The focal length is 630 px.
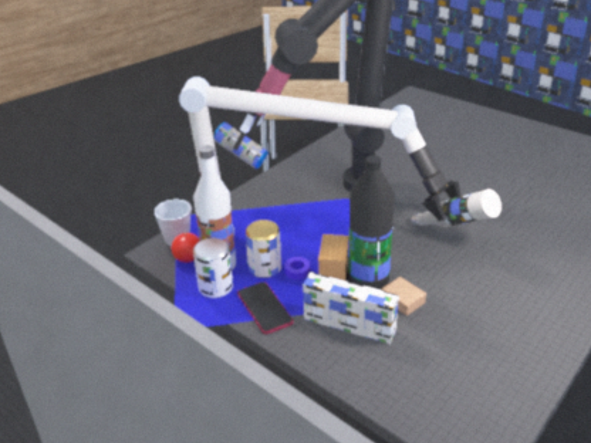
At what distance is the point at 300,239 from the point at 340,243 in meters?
0.177

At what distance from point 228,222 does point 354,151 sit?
17.42 inches

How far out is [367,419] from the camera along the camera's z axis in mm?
1103

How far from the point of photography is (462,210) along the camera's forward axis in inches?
54.26

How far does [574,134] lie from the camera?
75.02 inches

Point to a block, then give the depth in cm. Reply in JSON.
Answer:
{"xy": [334, 256], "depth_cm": 132.1}

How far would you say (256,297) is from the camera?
4.384 ft

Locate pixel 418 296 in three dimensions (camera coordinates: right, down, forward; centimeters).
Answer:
(25.2, 15.2, 130.0)

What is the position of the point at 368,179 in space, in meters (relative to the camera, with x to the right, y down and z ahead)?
(0.141, -0.081, 1.202)

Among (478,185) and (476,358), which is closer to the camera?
(476,358)

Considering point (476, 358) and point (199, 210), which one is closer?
point (476, 358)

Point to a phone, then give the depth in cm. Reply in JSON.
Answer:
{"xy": [264, 307], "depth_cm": 131.1}

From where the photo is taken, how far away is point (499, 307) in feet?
4.288

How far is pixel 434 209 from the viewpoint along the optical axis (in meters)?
1.413

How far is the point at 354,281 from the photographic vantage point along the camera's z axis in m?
1.337

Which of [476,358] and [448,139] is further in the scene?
[448,139]

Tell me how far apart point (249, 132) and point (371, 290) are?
1.800 feet

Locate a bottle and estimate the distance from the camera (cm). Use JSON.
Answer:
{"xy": [463, 210], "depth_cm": 137.5}

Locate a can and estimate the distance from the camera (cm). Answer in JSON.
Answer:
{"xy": [213, 267], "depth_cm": 129.8}

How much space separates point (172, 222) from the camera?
1.445 meters

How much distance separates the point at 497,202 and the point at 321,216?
1.427ft
